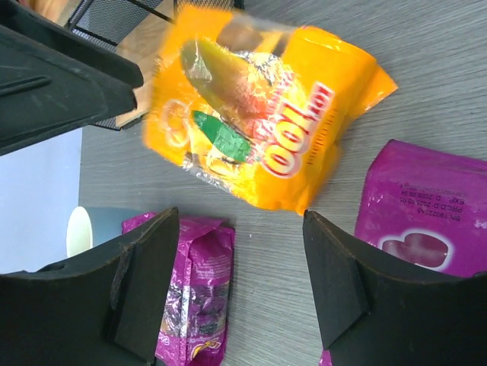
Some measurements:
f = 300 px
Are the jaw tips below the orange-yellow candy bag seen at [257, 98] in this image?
Yes

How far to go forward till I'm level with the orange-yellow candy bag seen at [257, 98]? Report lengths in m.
0.096 m

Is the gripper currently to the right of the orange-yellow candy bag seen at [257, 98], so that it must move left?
No

